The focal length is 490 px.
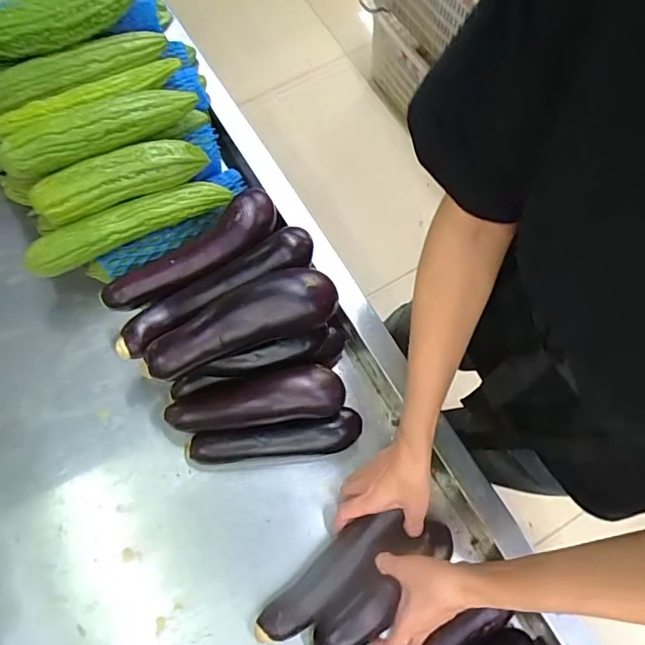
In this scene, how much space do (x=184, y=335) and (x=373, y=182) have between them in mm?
1589

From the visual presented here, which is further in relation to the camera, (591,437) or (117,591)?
(117,591)

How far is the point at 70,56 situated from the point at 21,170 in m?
0.16

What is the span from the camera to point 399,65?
147.2 cm

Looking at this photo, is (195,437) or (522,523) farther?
(522,523)

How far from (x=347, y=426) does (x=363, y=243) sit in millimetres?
1541

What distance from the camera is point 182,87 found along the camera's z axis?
0.67m

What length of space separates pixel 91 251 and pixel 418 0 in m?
1.14

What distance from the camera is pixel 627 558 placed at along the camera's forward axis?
15.26 inches

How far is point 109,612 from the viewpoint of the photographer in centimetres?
54.5

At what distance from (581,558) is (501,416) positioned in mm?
178

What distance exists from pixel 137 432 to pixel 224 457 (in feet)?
0.41

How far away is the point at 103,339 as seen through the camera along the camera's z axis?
2.136 ft

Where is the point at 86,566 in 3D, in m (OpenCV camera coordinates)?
(-0.268, 0.277, 0.559)

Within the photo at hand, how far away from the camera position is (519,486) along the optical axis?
2.391 ft

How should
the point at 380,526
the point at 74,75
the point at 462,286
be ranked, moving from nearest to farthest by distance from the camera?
the point at 462,286 → the point at 380,526 → the point at 74,75

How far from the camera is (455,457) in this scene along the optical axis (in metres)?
0.59

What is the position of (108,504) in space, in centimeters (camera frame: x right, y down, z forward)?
(-25.3, 21.5, 58.2)

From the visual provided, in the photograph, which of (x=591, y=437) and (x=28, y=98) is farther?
(x=28, y=98)

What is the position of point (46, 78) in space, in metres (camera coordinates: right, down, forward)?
(-0.340, -0.300, 0.606)

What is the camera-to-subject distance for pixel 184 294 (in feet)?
1.89

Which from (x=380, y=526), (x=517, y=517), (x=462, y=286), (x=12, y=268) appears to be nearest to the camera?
(x=462, y=286)

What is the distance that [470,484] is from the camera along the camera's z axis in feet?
1.89
